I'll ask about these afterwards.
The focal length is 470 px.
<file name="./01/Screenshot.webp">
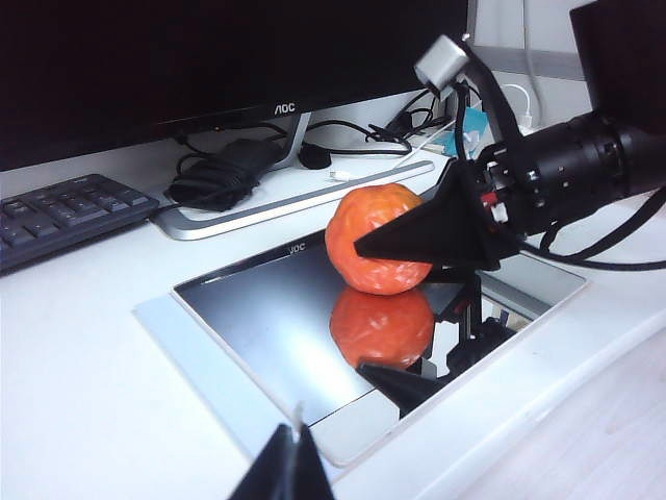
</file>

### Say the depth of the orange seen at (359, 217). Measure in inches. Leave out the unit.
12.1

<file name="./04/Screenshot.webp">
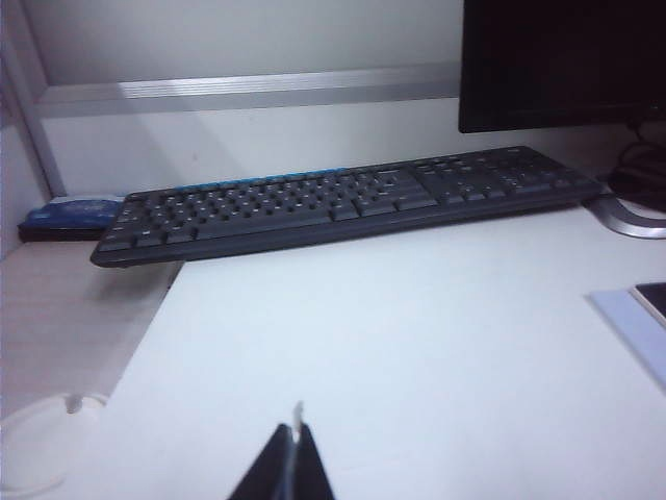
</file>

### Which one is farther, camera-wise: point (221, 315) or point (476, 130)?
point (476, 130)

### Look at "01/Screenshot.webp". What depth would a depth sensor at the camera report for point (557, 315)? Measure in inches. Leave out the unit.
12.2

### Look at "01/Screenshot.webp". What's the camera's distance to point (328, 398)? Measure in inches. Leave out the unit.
10.0

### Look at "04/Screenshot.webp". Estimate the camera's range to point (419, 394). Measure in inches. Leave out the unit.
9.9

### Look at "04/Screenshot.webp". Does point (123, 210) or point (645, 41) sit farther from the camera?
point (123, 210)

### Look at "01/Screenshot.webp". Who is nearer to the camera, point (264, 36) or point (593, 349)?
point (593, 349)

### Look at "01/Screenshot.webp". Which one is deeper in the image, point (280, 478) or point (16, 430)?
point (16, 430)

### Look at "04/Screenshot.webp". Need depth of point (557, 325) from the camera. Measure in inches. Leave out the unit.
11.6

